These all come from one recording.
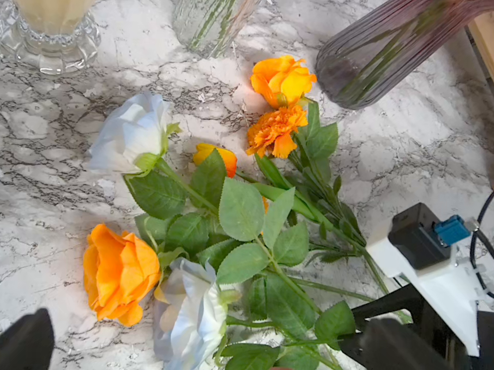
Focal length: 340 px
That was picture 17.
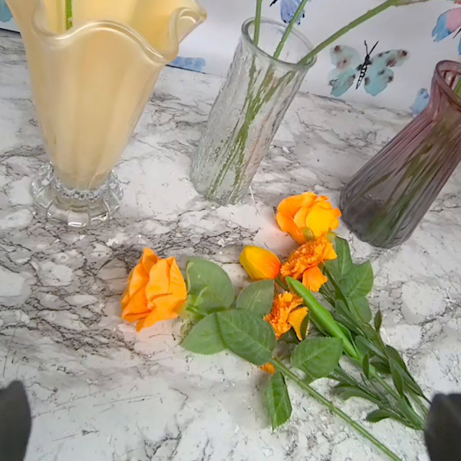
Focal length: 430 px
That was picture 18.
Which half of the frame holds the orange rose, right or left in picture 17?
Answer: Left
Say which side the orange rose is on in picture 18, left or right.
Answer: Left
